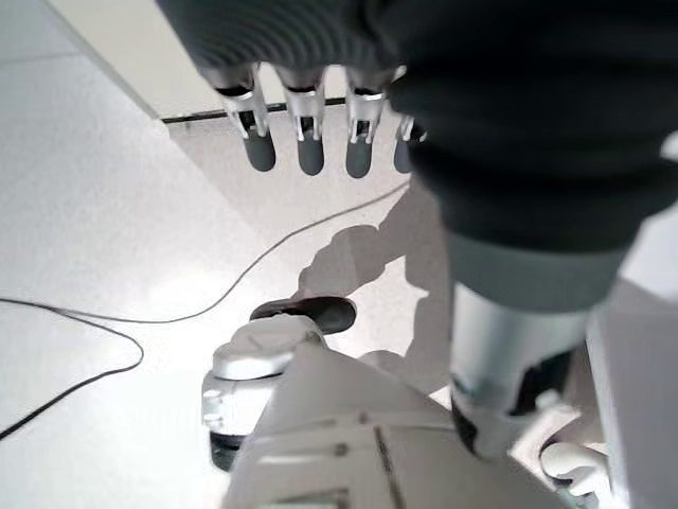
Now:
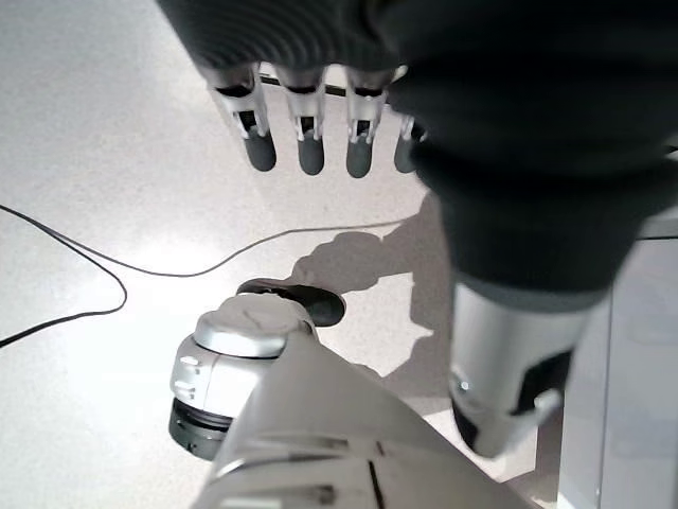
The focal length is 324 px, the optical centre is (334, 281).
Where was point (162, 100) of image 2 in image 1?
[133, 160]
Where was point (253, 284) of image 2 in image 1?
[263, 310]
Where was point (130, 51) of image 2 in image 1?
[91, 122]
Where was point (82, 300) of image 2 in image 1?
[109, 367]
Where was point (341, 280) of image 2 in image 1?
[347, 283]
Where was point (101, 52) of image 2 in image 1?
[65, 131]
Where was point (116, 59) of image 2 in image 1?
[80, 134]
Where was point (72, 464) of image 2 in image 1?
out of view
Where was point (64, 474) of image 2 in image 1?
out of view
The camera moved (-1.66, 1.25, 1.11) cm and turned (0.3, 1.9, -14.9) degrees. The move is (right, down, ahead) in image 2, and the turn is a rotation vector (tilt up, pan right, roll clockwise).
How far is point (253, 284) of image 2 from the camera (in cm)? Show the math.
Match in image 1: (263, 310)
Lens distortion: small
With the camera's turn undone = (263, 310) rotated by (-0.3, -1.9, 14.9) degrees = (246, 291)
Parallax in x = 246 - 253 = -7 px, too small to triangulate
Estimated depth ≈ 60.7 cm
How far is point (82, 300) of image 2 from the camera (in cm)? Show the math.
Match in image 1: (109, 367)
Lens distortion: small
With the camera's turn undone = (109, 367) rotated by (-0.3, -1.9, 14.9) degrees = (77, 307)
Parallax in y = 307 - 300 = 7 px, too small to triangulate
Estimated depth ≈ 56.0 cm
